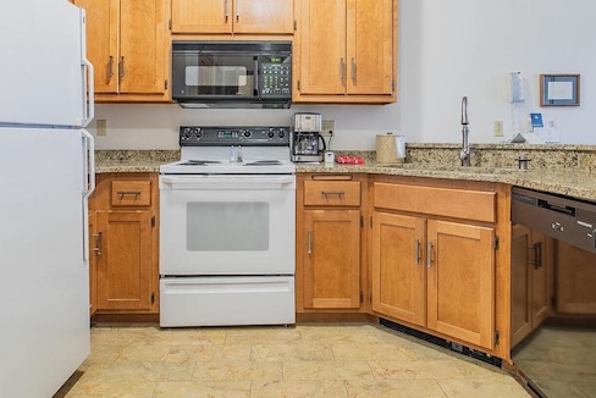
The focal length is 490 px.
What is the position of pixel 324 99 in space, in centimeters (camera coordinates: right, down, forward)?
(16, -62, 301)

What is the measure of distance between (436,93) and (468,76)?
25cm

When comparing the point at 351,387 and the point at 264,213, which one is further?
the point at 264,213

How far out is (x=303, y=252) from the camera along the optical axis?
2.79 metres

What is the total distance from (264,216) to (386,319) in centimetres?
90

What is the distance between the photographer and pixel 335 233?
279 centimetres

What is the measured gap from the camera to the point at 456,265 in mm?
2335

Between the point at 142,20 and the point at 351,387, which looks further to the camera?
the point at 142,20

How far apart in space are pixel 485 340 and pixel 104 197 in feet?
6.95

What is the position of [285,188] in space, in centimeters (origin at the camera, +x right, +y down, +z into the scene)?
(-7, -6, 274)

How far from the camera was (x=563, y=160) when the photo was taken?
2.42 m

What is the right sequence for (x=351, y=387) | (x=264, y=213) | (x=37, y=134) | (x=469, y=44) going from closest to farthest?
(x=37, y=134)
(x=351, y=387)
(x=264, y=213)
(x=469, y=44)

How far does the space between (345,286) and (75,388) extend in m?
1.43

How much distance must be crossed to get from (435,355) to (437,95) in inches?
69.4

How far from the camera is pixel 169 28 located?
2928mm

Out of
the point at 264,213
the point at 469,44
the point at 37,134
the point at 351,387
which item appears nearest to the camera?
the point at 37,134

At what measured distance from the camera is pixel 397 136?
3.18 metres

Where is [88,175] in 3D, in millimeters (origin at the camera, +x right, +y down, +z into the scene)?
(-1005, -116, 2352)

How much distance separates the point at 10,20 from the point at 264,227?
1.60 metres

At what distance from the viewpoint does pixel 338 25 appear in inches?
115

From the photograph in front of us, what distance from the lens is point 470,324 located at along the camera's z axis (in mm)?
2290

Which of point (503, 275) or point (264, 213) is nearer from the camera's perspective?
point (503, 275)

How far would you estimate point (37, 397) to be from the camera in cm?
175
